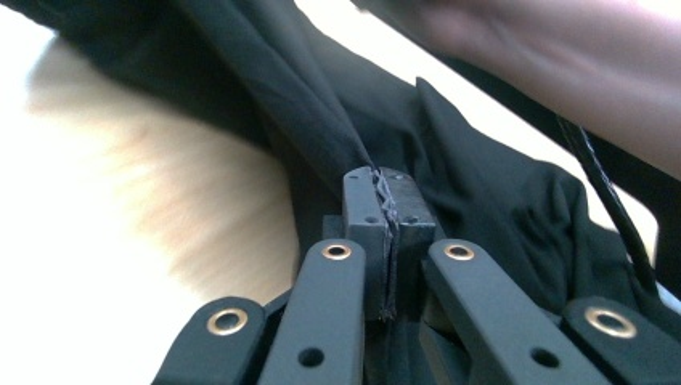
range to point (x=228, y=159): 0.255 metres
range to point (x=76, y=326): 0.157 metres
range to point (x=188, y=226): 0.209 metres
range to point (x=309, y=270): 0.070 metres
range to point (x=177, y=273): 0.188 metres
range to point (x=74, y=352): 0.151 metres
